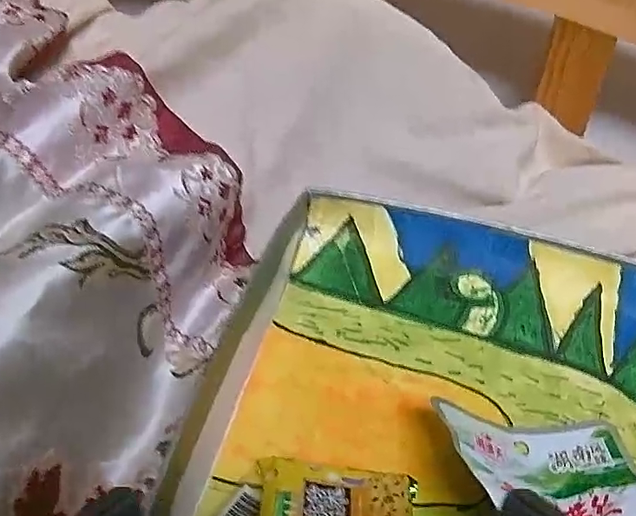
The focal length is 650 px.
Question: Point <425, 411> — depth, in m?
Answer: 0.263 m.

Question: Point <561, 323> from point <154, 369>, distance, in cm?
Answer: 20.2 cm.

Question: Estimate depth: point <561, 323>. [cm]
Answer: 31.3 cm.

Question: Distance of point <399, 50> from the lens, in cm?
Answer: 41.0 cm.

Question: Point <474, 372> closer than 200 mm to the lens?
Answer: No.

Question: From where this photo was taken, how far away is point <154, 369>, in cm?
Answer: 26.4 cm.

